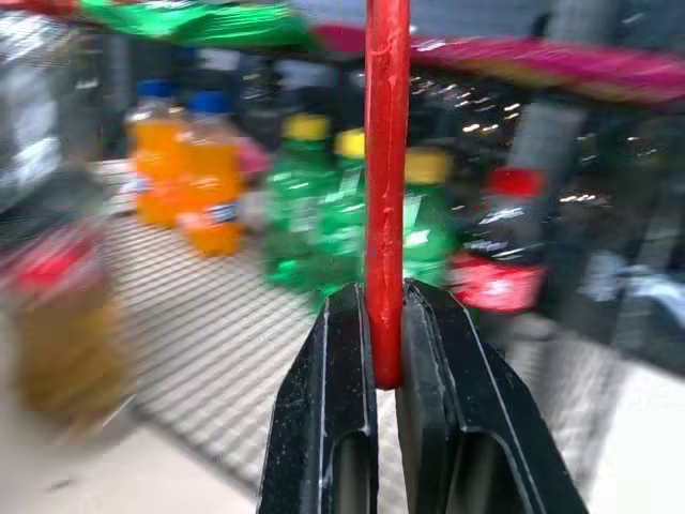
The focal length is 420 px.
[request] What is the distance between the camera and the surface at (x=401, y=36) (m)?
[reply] about 0.077 metres
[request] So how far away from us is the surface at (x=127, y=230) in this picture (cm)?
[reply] about 46.7 centimetres
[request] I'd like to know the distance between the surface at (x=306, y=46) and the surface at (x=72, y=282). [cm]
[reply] about 16.3 centimetres
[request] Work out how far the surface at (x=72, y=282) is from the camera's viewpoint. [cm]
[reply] about 19.9 centimetres
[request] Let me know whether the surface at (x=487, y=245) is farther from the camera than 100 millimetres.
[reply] yes
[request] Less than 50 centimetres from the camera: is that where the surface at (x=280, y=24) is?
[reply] yes
